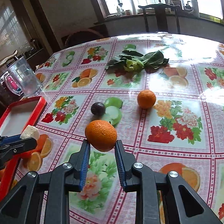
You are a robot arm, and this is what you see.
The span of the round orange tangerine at (101, 134) from edge to edge is 35mm.
The round orange tangerine at (101, 134) is at a depth of 114mm.
Between the small dark purple round fruit at (97, 108) and the round orange tangerine at (101, 134), the distance is 109mm.
